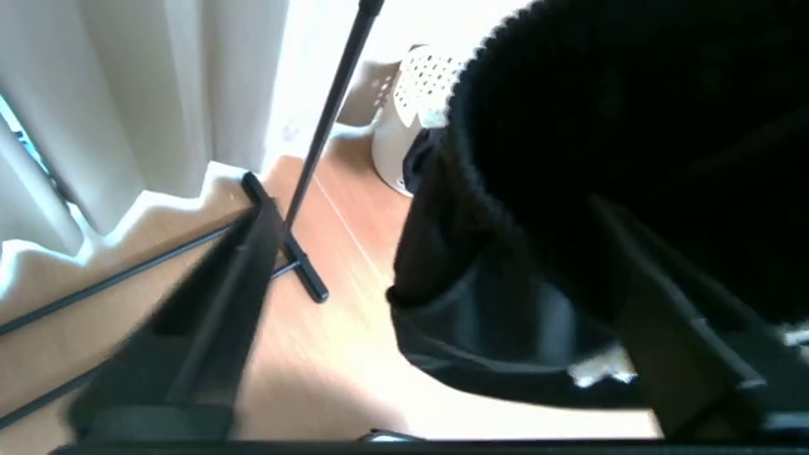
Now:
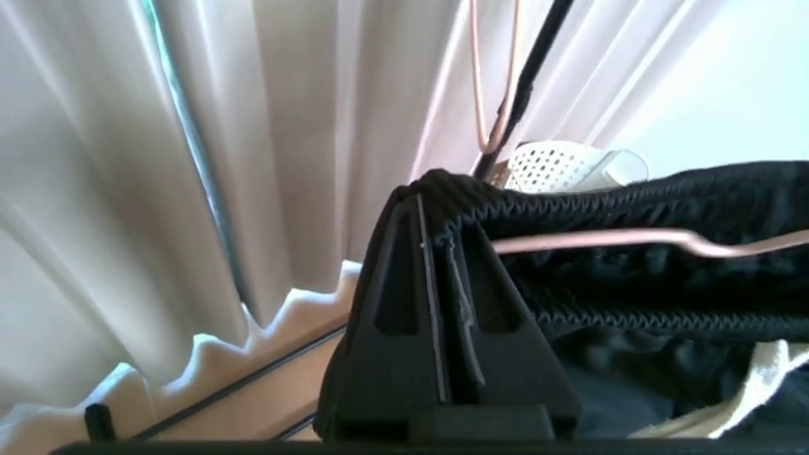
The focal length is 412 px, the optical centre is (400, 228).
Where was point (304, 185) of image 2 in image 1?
[132, 52]
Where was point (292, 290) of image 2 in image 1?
[143, 192]
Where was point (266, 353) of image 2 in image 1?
[110, 263]
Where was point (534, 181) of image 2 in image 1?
[429, 91]
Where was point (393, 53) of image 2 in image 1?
out of view
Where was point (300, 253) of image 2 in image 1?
[144, 146]
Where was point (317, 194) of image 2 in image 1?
[154, 67]
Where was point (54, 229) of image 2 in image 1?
out of view
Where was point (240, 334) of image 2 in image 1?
[69, 243]
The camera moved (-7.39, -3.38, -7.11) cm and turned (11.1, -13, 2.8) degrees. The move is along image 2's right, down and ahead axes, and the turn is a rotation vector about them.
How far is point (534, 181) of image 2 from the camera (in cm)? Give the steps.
In image 1: (429, 91)
Lens distortion: small
With the camera's turn undone = (429, 91) rotated by (-11.1, 13, -2.8) degrees = (518, 168)
Parallax in x = 518 − 534 = -16 px
Pixels from centre = 518 − 400 = 118 px
Depth = (focal length × move right − pixels from centre × move ahead) / parallax = (412 × (-7.39) − 118 × (-7.11)) / (-16) = (-3044.68 − (-838.98)) / (-16) = -2205.7 / (-16) = 137.9 cm
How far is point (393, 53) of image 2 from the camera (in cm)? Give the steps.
In image 1: out of view, so can't triangulate
Depth by eye ≈ 66.3 cm
